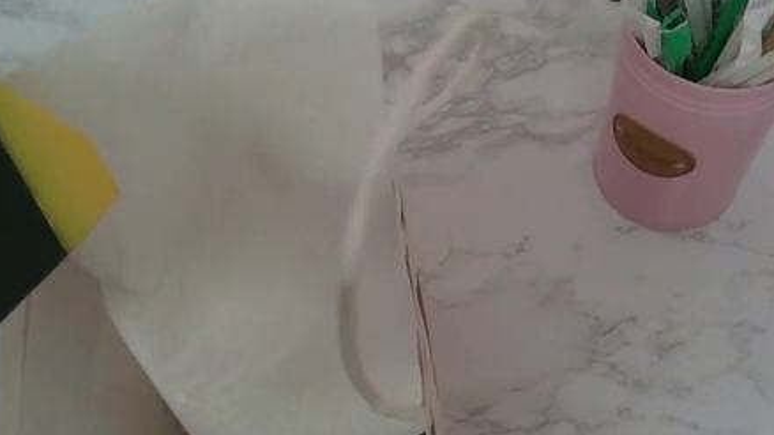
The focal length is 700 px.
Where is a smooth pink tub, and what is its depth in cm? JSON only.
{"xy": [679, 140], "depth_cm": 40.3}
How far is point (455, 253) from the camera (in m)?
0.494
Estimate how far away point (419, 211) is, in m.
0.512
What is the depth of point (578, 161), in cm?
52.6
